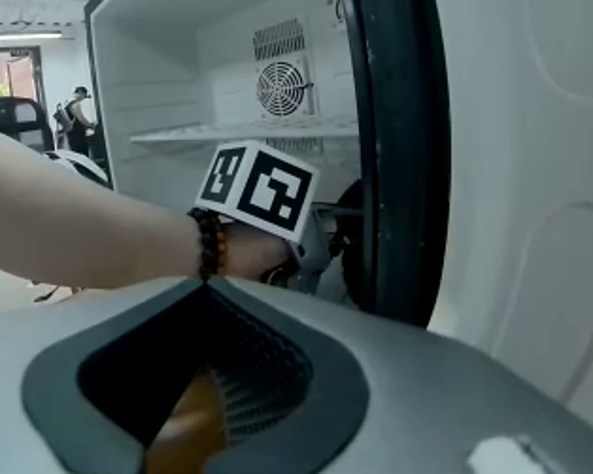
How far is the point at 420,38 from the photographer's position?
0.273 ft

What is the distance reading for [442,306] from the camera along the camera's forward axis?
4.84 inches

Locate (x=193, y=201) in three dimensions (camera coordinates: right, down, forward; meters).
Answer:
(-0.185, -0.060, 0.502)

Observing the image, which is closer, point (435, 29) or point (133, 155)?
point (435, 29)

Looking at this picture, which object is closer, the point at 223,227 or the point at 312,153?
the point at 223,227

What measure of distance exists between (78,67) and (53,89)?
54.5 centimetres

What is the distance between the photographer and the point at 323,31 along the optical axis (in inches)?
12.66

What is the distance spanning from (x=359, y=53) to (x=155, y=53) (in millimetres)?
412

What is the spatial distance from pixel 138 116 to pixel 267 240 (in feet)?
0.998

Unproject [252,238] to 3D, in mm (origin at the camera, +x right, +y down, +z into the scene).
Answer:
(-36, 2, 240)

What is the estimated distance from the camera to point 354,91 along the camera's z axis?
34.4 cm

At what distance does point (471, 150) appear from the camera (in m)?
0.087

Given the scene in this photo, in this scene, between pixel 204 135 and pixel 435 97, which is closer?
pixel 435 97

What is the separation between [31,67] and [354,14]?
5.036m

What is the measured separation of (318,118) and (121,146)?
0.961 ft

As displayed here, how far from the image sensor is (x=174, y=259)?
214 mm

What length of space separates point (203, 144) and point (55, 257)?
380 mm

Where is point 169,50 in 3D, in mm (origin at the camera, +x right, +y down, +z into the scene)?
(-202, -306, 370)

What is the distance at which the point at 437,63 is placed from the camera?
0.282 ft

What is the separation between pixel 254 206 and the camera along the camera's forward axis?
219mm

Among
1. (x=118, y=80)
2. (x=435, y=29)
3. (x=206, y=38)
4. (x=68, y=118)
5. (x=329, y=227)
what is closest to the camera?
(x=435, y=29)

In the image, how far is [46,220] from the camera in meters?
0.148

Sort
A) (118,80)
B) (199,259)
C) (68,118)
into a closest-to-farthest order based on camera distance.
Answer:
(199,259), (118,80), (68,118)
